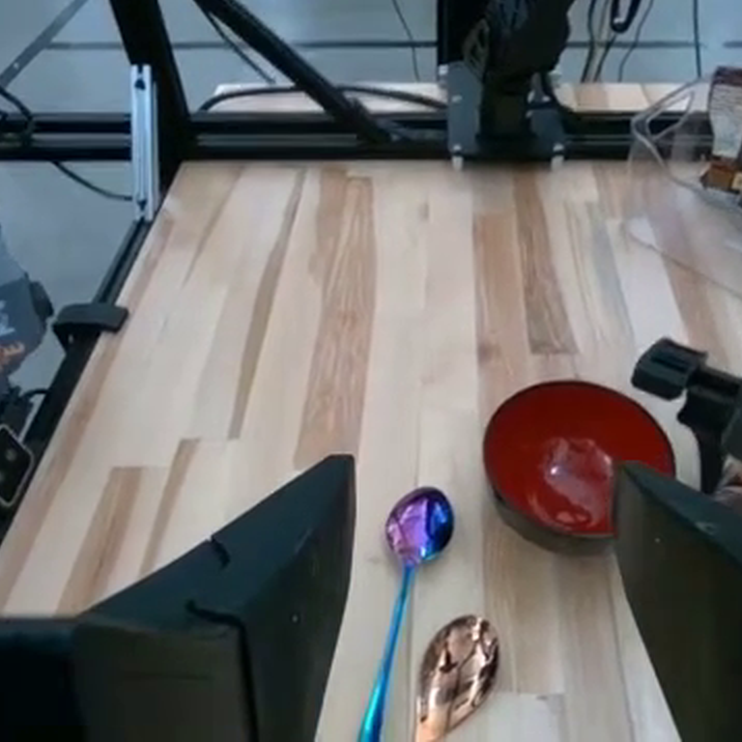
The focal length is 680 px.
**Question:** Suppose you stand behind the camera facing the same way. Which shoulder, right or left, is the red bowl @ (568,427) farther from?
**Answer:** left

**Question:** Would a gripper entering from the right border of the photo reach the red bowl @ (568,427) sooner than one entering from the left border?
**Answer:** yes

